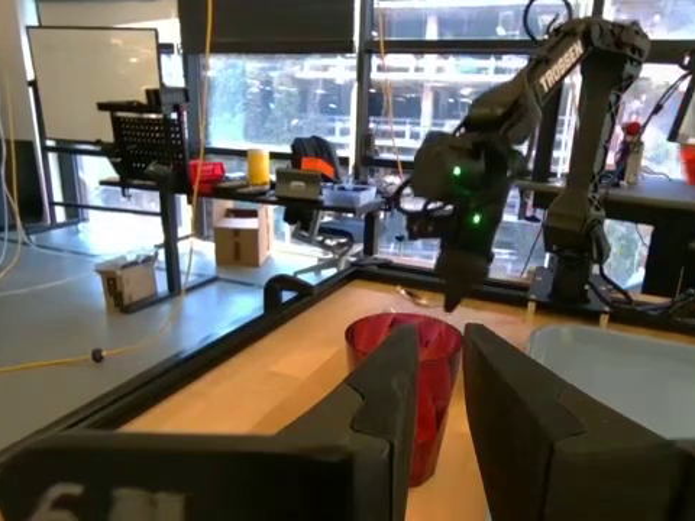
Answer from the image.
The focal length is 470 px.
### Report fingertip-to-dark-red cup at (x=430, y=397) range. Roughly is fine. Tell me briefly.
24 cm, roughly.

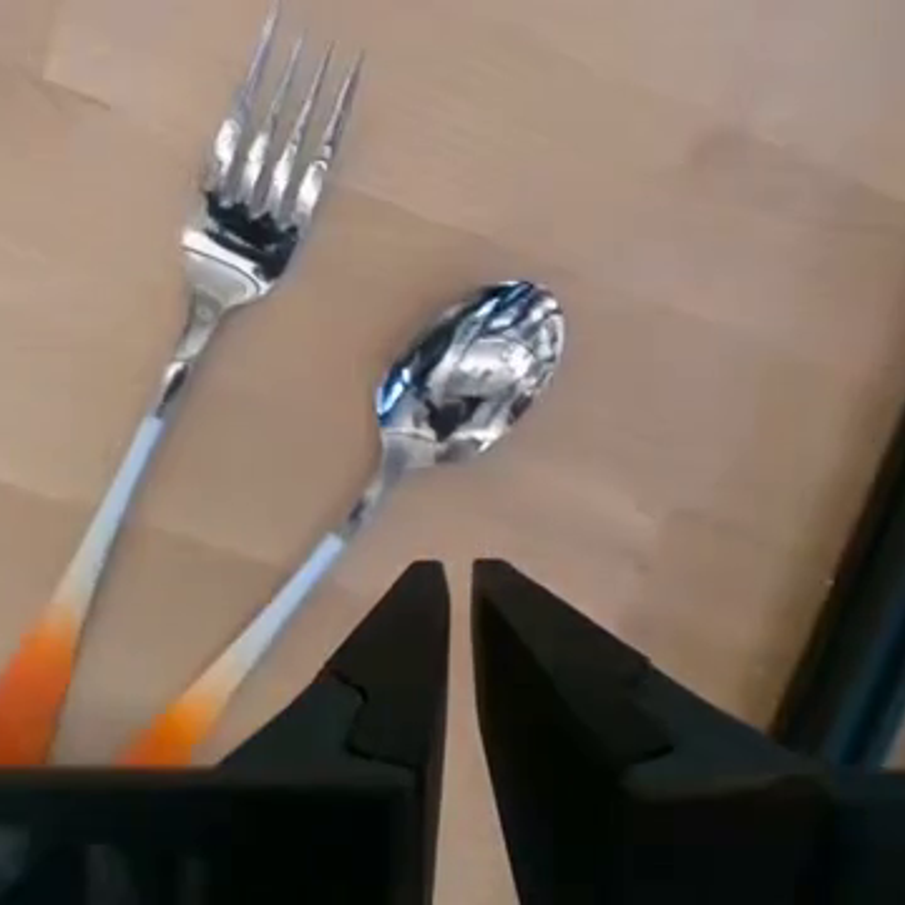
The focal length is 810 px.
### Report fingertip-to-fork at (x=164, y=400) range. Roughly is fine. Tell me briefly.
12 cm, roughly.

